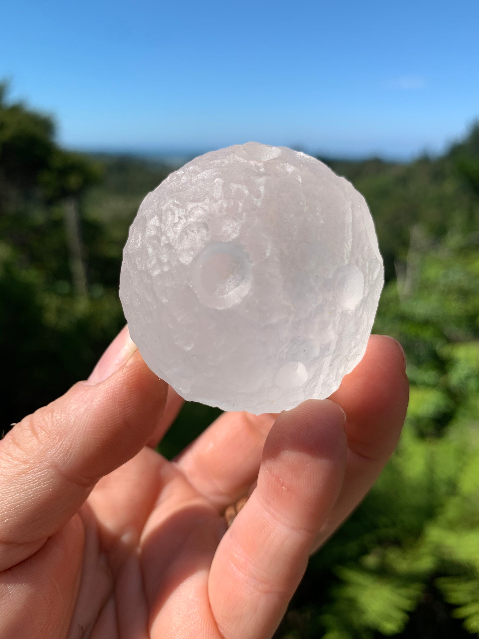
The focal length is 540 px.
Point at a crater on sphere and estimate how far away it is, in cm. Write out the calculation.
Pixel: (221, 275)
Edges: (214, 308), (229, 242)
Span in pixels = sqrt((229 - 214)^2 + (308 - 242)^2) = 68 px
Physical span ≈ 1.4 cm
Depth = focal length * physical span / span in pixels = 540 * 1.4 / 68 = 11.1 cm
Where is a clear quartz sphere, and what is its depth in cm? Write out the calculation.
Pixel: (252, 279)
Edges: (221, 407), (283, 148)
Span in pixels = sqrt((283 - 221)^2 + (407 - 148)^2) = 266 px
Physical span ≈ 5.7 cm
Depth = focal length * physical span / span in pixels = 540 * 5.7 / 266 = 11.6 cm
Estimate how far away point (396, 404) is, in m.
0.14
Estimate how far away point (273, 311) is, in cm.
11.1
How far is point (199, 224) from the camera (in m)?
0.11
